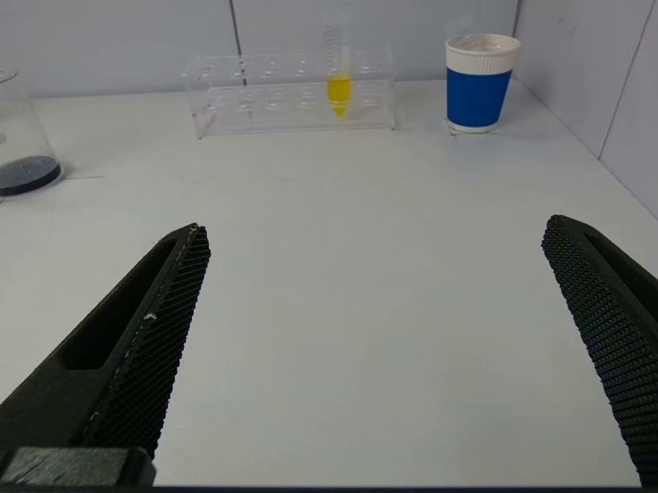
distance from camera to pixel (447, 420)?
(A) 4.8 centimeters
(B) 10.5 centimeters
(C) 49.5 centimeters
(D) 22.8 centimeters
D
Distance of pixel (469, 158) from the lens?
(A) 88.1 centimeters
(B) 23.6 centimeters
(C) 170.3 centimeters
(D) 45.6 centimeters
D
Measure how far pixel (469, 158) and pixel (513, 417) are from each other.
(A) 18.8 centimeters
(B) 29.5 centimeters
B
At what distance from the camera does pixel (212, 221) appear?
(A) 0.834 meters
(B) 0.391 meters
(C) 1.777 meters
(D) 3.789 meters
B
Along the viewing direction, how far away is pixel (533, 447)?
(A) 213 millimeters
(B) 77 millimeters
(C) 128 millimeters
A
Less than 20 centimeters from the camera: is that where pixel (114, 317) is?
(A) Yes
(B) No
A
